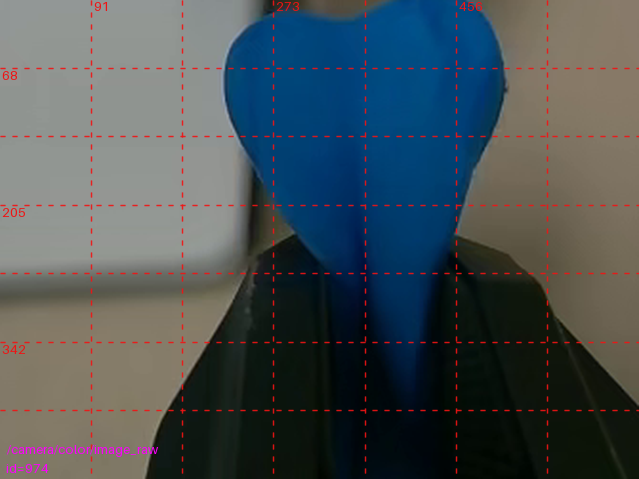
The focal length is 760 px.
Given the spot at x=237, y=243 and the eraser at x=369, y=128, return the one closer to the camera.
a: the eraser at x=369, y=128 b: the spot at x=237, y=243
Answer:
a
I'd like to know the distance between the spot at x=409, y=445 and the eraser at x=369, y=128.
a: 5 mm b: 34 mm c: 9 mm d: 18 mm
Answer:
b
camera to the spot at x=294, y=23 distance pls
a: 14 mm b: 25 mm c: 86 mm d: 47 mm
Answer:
c
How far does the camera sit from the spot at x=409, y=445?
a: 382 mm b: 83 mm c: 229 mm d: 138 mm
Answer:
b
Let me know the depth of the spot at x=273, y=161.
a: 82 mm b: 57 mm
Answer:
a
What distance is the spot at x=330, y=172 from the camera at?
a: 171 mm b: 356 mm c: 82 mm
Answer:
c
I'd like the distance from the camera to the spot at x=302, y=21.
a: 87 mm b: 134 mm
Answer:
a
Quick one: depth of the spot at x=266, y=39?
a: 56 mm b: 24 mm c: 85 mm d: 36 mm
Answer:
c
